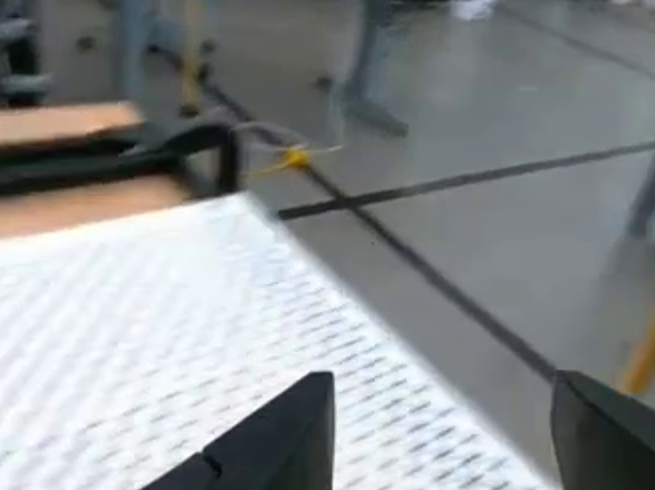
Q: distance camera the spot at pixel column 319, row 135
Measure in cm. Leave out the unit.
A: 291
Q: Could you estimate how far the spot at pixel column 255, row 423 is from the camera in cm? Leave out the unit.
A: 8
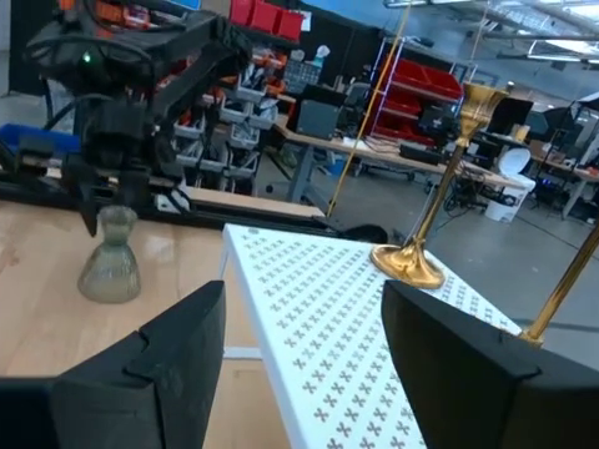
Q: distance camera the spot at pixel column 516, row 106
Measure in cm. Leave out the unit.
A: 484
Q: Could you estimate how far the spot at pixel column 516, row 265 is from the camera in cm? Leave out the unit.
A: 366
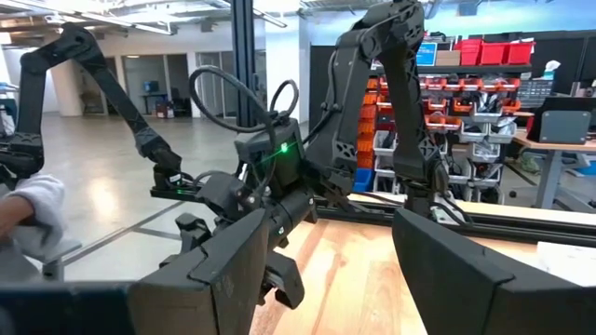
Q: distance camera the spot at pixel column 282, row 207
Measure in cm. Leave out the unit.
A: 34
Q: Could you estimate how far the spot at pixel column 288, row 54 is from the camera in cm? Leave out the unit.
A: 509
